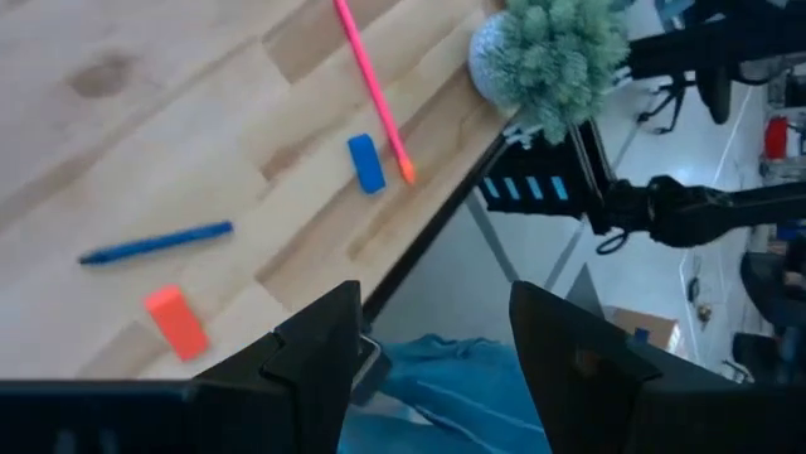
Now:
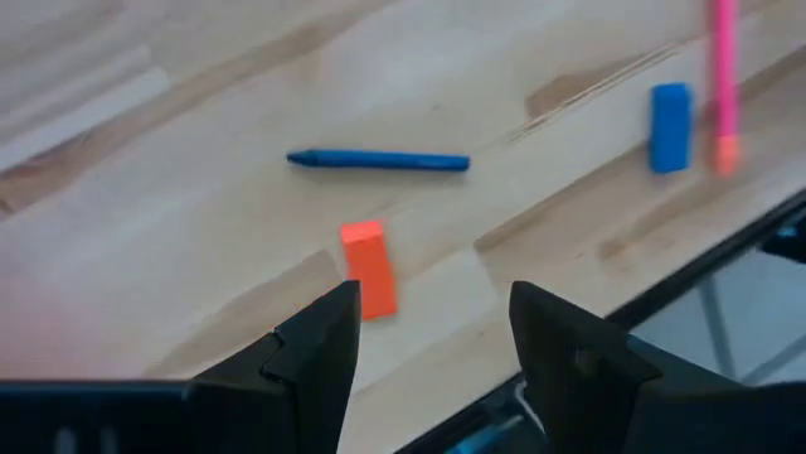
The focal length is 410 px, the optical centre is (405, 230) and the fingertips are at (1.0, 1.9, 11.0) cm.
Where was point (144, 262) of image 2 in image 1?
out of view
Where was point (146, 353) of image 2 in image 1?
out of view
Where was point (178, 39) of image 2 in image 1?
out of view
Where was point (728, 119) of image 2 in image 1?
[401, 148]
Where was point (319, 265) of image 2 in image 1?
[135, 331]
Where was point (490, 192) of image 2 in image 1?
[255, 238]
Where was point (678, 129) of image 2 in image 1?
[372, 162]
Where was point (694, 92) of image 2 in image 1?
[374, 137]
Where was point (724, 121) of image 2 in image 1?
[400, 150]
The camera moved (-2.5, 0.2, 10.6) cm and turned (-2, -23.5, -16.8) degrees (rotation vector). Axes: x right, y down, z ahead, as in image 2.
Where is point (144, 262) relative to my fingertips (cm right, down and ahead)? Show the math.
Same point in image 1: out of view, so can't triangulate
Estimated depth ≈ 18.6 cm
Right of the camera ≈ -12.0 cm
Down from the camera ≈ 1.5 cm
From the fingertips = (right, down, depth) − fingertips = (-12.0, 1.5, 18.6) − (1.0, 1.9, 11.0) = (-13.0, -0.4, 7.6) cm
Would closing now pinch that exact spot? no
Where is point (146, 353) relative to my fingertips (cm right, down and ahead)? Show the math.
Same point in image 1: out of view, so can't triangulate
Estimated depth ≈ 19.5 cm
Right of the camera ≈ -12.5 cm
Down from the camera ≈ 5.9 cm
From the fingertips = (right, down, depth) − fingertips = (-12.5, 5.9, 19.5) − (1.0, 1.9, 11.0) = (-13.5, 4.0, 8.5) cm
Would closing now pinch that exact spot? no
